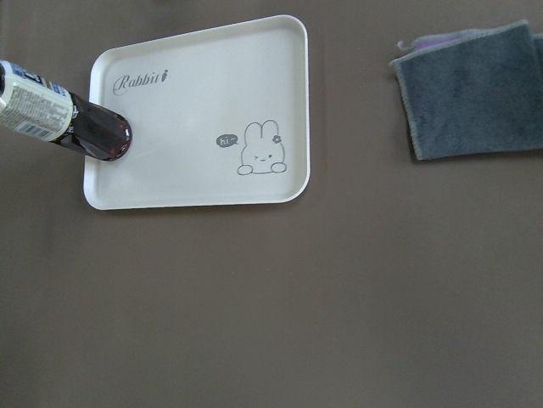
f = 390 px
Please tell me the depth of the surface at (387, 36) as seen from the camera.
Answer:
The range from the camera to the surface at (387, 36) is 425 mm.
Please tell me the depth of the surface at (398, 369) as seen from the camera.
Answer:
The range from the camera to the surface at (398, 369) is 380 mm.
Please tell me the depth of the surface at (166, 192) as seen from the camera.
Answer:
The range from the camera to the surface at (166, 192) is 490 mm.
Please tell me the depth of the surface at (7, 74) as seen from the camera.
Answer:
The range from the camera to the surface at (7, 74) is 359 mm.
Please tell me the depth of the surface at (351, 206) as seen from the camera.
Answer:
The range from the camera to the surface at (351, 206) is 415 mm.
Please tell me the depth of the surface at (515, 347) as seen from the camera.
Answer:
The range from the camera to the surface at (515, 347) is 351 mm.
